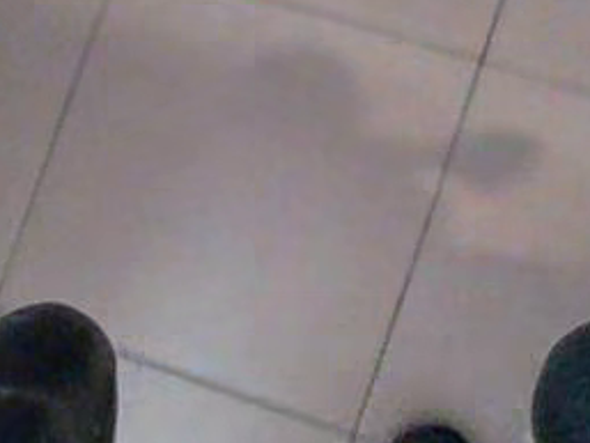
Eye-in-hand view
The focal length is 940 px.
(1) Can you tell how far the spot at pixel (x=301, y=379) is from the camera?
(A) 65.5 cm
(B) 42.9 cm
Solution: A
(2) distance from the spot at pixel (x=547, y=154) to the spot at pixel (x=216, y=361)?
(A) 18.3 cm
(B) 41.1 cm
(C) 27.4 cm
Solution: C
(3) Distance of the spot at pixel (x=343, y=157) from the lens?
(A) 67.3 cm
(B) 6.8 cm
(C) 14.6 cm
(D) 31.3 cm
Solution: A
(4) Give me the depth of the spot at pixel (x=547, y=154).
(A) 65.9 cm
(B) 266.8 cm
(C) 536.7 cm
(D) 132.6 cm
Solution: A
(5) i need the depth for the spot at pixel (x=377, y=63)
(A) 127.0 cm
(B) 68.3 cm
Solution: B
(6) Depth estimate for the spot at pixel (x=308, y=255), please.
(A) 35.3 cm
(B) 67.0 cm
(C) 18.6 cm
Solution: B
(7) What distance separates the spot at pixel (x=143, y=331) from the camera?
(A) 31.3 cm
(B) 67.3 cm
Solution: B
